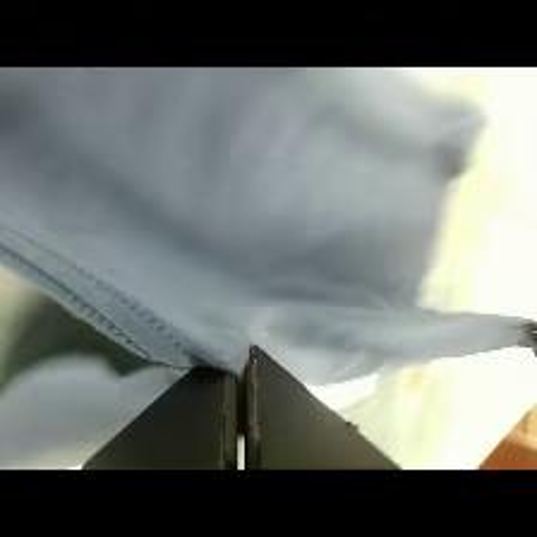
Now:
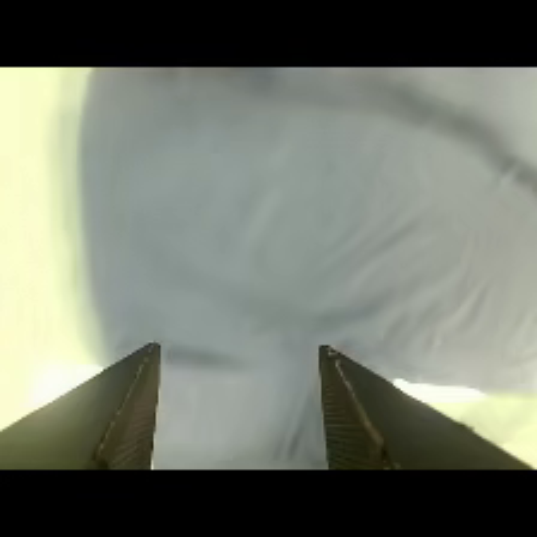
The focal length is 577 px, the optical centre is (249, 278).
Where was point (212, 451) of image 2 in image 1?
out of view
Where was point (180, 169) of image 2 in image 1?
out of view
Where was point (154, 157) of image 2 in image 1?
out of view
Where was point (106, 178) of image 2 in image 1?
out of view
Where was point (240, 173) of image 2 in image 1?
out of view
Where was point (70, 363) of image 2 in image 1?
out of view
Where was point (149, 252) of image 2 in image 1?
out of view
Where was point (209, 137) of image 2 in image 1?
out of view
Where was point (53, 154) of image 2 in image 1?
out of view
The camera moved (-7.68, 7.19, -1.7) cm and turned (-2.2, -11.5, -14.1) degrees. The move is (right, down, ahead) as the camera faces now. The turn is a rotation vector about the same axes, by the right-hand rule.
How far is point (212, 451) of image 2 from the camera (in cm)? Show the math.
Same point in image 1: out of view, so can't triangulate
Depth by eye ≈ 38.2 cm
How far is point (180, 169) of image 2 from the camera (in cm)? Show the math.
Same point in image 1: out of view, so can't triangulate
Depth by eye ≈ 29.0 cm
